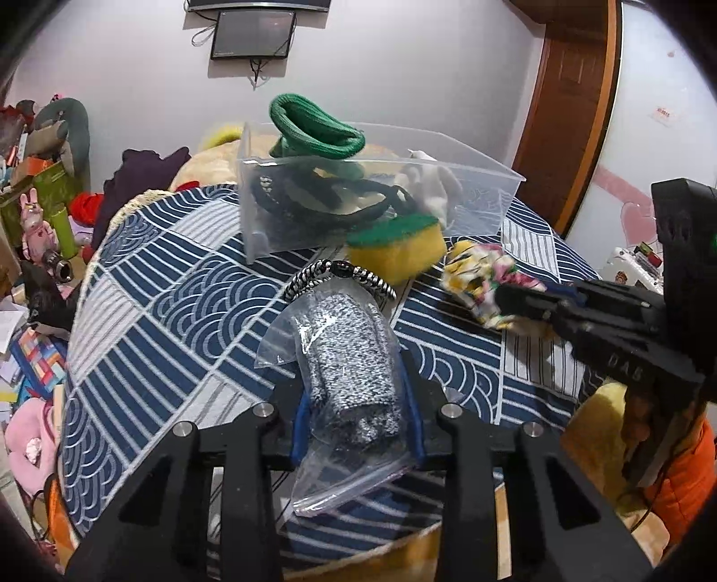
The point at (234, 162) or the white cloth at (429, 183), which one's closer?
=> The white cloth at (429, 183).
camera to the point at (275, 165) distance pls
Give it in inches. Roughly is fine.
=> Roughly 6 in.
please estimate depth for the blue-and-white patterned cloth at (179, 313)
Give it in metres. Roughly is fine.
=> Roughly 0.15 m.
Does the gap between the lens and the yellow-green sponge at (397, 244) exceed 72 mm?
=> Yes.
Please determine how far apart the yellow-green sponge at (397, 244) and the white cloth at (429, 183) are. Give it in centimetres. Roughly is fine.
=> Roughly 7 cm.
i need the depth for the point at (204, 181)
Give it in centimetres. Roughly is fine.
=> Roughly 53 cm.
